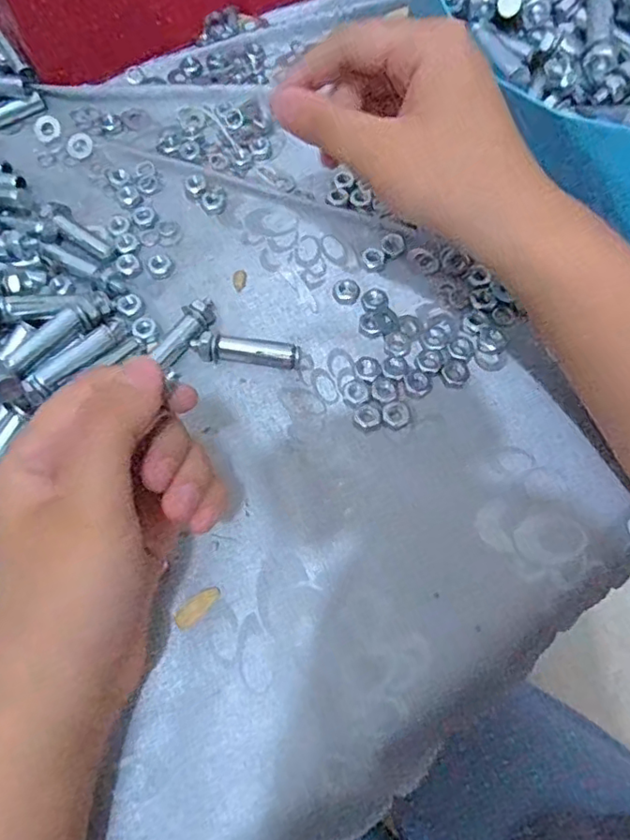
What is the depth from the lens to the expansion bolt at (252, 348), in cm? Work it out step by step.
Edge pixels: (190, 343), (300, 359)
Actual span across the line of sight ≈ 5.6 cm
Apparent span = sqrt((300 - 190)^2 + (359 - 343)^2) = 111 px
Focal length ≈ 580 px
Distance from the camera = focal length * actual span / apparent span = 580 * 5.6 / 111 = 29.3 cm
